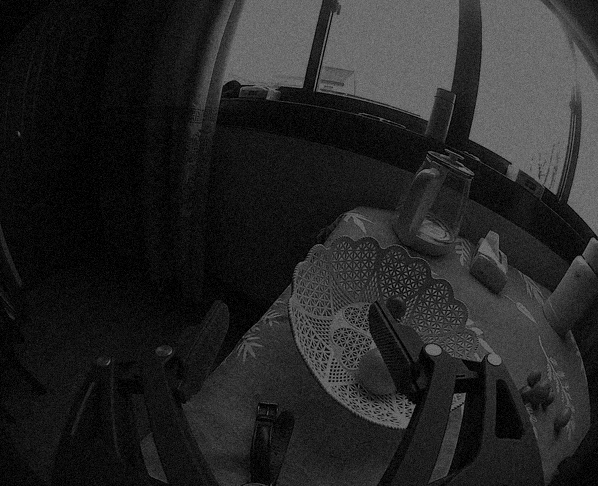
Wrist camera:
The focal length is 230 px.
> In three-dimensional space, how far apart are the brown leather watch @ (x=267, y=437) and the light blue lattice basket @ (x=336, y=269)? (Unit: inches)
7.4
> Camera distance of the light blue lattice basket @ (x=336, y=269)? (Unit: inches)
10.1
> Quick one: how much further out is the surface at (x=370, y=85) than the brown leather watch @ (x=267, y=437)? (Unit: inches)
20.5
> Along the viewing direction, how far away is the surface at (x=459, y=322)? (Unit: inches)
8.3
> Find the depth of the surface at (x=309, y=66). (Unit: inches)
25.3
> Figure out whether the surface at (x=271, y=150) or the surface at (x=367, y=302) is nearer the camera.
surface at (x=367, y=302)
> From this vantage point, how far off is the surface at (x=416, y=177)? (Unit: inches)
13.1
